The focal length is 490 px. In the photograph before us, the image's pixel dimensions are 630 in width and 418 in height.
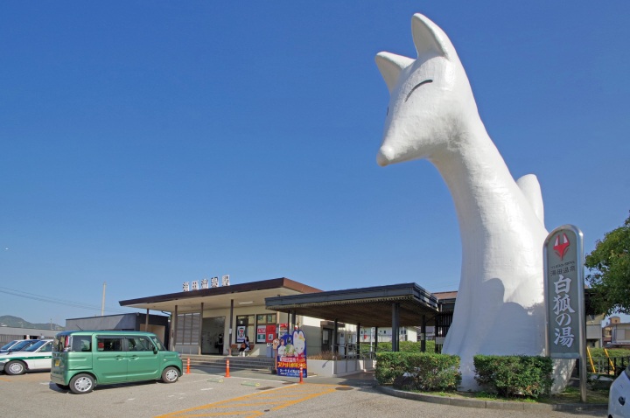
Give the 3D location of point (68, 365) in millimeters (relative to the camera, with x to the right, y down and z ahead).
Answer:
(-6668, 4228, 13258)

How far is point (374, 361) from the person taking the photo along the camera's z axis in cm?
2372

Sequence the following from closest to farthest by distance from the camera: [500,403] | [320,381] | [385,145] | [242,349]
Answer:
[500,403], [385,145], [320,381], [242,349]

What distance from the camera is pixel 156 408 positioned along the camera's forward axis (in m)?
11.1

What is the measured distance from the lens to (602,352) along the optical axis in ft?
93.0

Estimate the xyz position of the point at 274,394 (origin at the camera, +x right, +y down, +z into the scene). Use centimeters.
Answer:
(-110, 502, 1322)

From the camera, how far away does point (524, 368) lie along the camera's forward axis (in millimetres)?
11016

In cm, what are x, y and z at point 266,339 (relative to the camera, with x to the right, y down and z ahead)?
(-277, 747, 2795)

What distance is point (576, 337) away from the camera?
11.0 meters

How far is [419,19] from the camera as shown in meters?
14.0

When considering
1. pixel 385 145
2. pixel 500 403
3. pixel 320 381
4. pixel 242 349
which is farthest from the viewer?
pixel 242 349

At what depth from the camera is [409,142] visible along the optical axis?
42.9ft

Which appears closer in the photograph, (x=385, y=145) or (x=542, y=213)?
(x=385, y=145)

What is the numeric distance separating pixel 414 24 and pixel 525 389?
33.3ft

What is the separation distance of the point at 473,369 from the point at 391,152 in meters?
5.96

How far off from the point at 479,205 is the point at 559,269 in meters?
3.02

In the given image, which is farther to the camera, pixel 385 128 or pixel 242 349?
pixel 242 349

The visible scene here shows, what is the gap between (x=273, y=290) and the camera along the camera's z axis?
77.4 feet

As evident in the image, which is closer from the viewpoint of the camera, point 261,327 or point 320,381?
point 320,381

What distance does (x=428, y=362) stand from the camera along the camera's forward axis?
12.4 metres

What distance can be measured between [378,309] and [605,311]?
8.17 metres

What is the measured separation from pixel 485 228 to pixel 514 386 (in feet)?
14.8

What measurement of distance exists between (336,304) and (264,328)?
11156 mm
